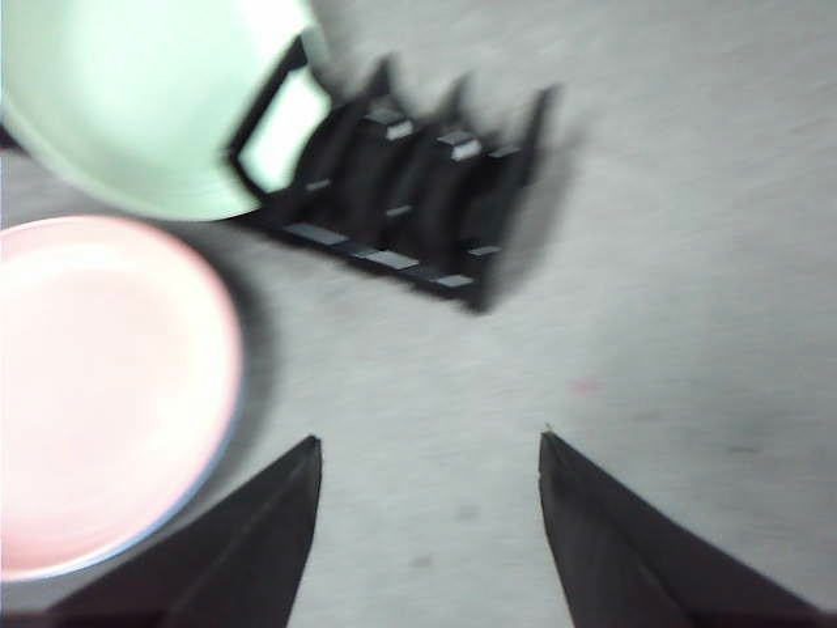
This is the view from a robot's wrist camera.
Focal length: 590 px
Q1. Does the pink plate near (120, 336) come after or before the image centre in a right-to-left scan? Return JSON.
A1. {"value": "after"}

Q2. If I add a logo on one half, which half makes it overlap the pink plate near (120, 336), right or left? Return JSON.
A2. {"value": "left"}

